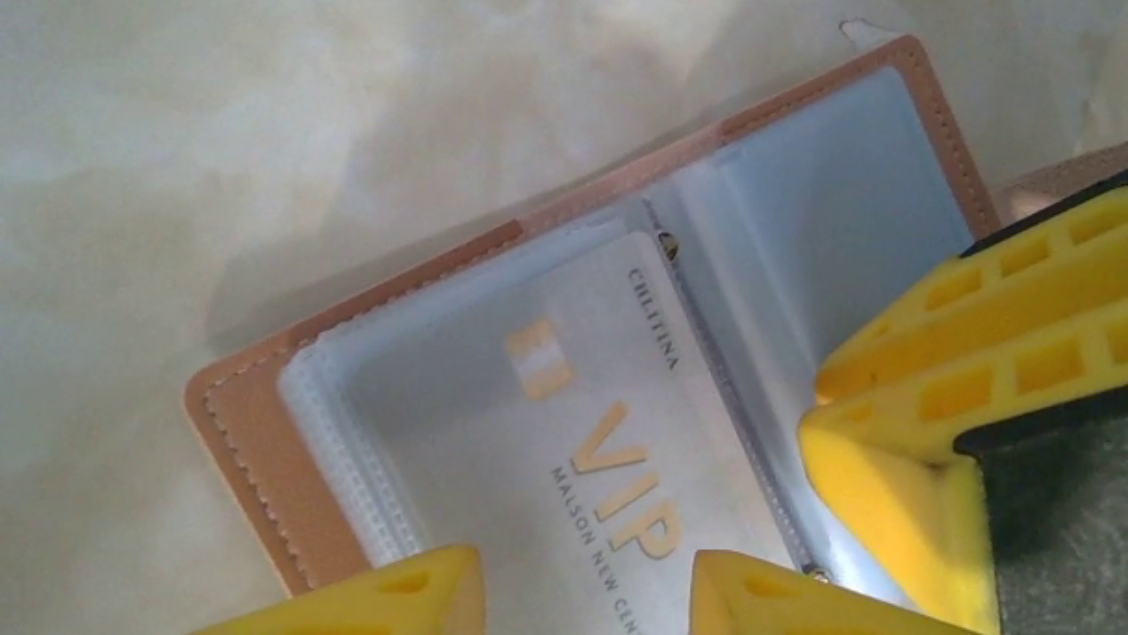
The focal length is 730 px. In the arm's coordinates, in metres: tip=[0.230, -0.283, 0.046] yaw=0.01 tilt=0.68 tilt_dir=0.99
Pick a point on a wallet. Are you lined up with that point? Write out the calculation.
Wallet: at (576, 394)
Spot straight below the gripper: (530, 550)
Offset right in the picture ≈ 0.006 m
Offset up in the picture ≈ 0.025 m
Picture right, in the arm's axes = (cos(yaw), sin(yaw)) = (cos(0.01), sin(0.01)) = (1.000, 0.010)
Picture up, in the arm's axes = (-sin(yaw), cos(yaw)) = (-0.010, 1.000)
Move = offset right × picture right + offset up × picture up = 0.006 × (1.000, 0.010) + 0.025 × (-0.010, 1.000) = (0.006, 0.025) m
New position = tip + move = (0.230, -0.283) + (0.006, 0.025) = (0.236, -0.258) m
Distance to move = √(0.006² + 0.025²) = 0.026 m
Lined up (within 0.02 m)? 0.026 ≥ 0.02, so no
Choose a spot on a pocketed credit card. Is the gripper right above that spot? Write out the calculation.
Pocketed credit card: at (550, 424)
Spot straight below the gripper: (530, 550)
Offset right in the picture ≈ 0.002 m
Offset up in the picture ≈ 0.020 m
Picture right, in the arm's axes = (cos(yaw), sin(yaw)) = (cos(0.01), sin(0.01)) = (1.000, 0.010)
Picture up, in the arm's axes = (-sin(yaw), cos(yaw)) = (-0.010, 1.000)
Move = offset right × picture right + offset up × picture up = 0.002 × (1.000, 0.010) + 0.020 × (-0.010, 1.000) = (0.002, 0.020) m
New position = tip + move = (0.230, -0.283) + (0.002, 0.020) = (0.232, -0.263) m
Distance to move = √(0.002² + 0.020²) = 0.02010 m
Lined up (within 0.02 m)? 0.02010 ≥ 0.02, so no
